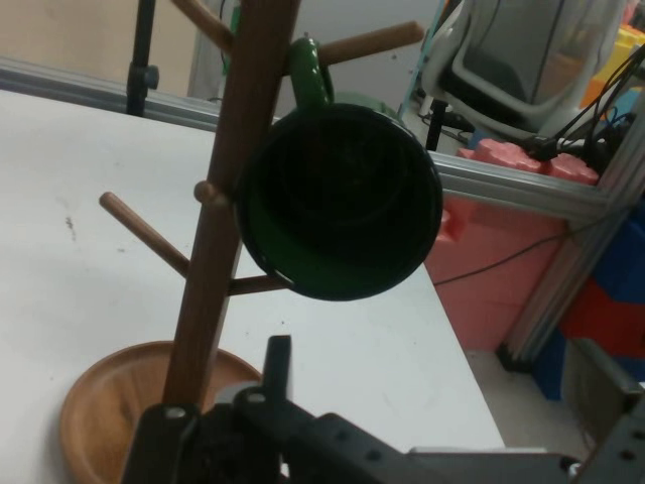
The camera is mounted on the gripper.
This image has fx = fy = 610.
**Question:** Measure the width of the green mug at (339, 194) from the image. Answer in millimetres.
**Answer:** 88 millimetres

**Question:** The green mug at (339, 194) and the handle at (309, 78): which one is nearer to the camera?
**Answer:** The handle is the nearer one.

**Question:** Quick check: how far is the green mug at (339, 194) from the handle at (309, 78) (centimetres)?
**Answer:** About 10.7 centimetres, straight-line.

